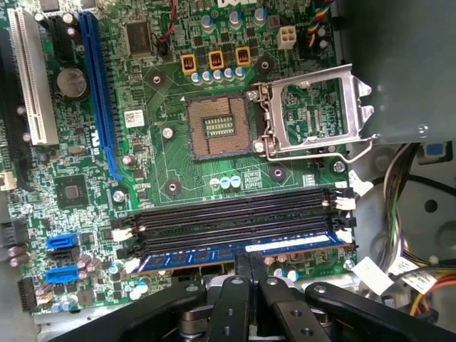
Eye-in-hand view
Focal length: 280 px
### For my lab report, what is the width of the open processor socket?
It's about 40 mm across.

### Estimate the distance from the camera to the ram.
About 190 mm from the camera.

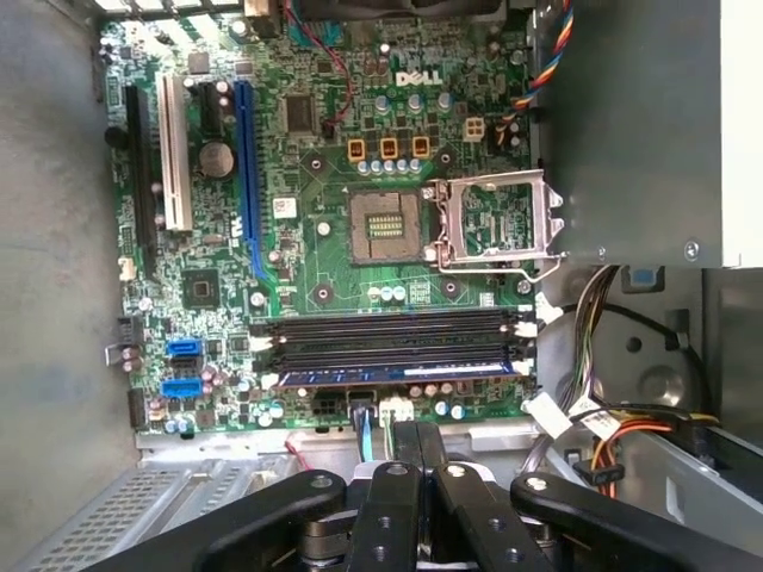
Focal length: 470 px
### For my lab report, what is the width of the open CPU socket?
It's about 40 mm across.

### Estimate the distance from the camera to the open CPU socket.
About 275 mm from the camera.

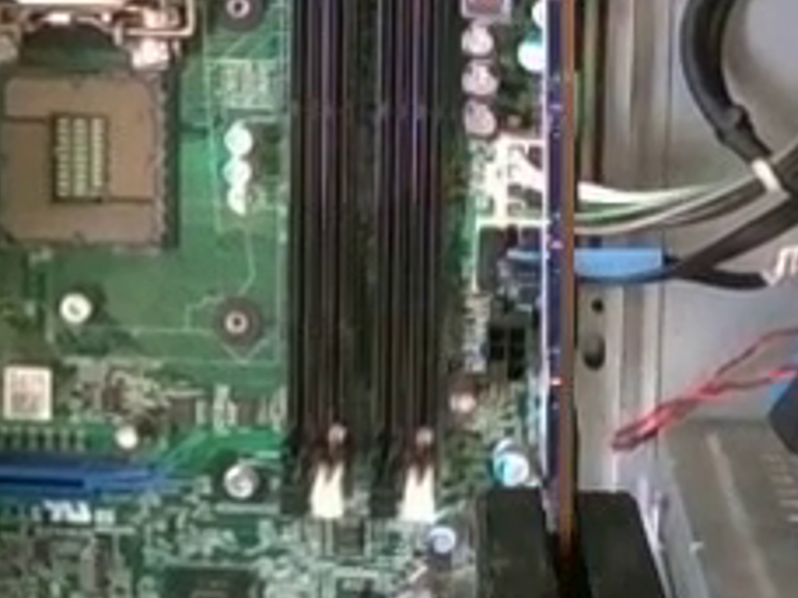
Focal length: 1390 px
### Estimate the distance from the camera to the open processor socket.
About 327 mm from the camera.

